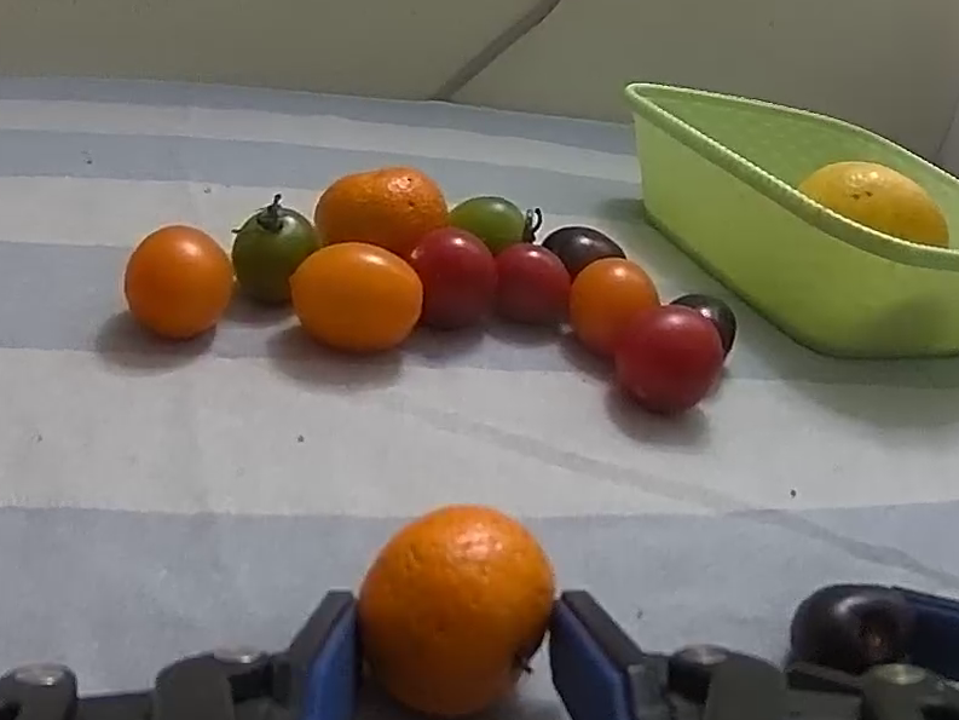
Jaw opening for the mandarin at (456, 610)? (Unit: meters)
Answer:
0.030
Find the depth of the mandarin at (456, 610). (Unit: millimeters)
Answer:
136
